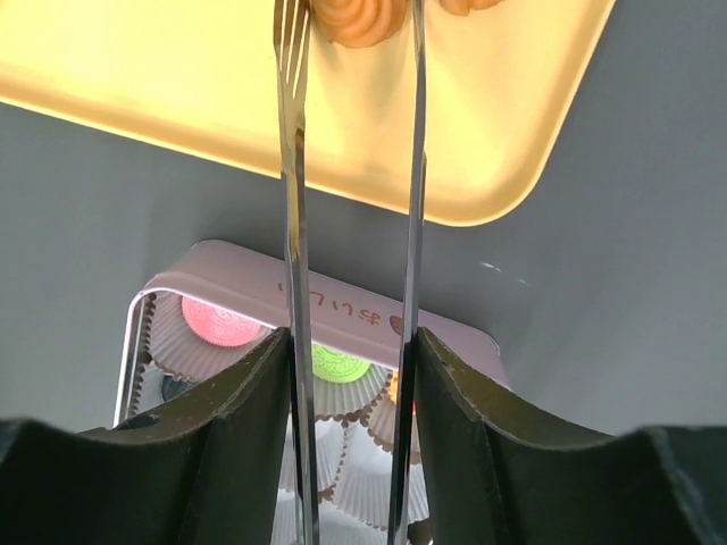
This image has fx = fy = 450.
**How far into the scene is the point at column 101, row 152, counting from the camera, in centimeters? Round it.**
22 cm

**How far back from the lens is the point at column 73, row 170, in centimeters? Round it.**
22 cm

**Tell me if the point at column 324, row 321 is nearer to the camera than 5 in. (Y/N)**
N

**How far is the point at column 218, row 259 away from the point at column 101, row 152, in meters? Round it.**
0.08 m

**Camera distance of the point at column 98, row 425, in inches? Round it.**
12 in

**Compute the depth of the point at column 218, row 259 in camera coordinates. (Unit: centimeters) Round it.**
21 cm

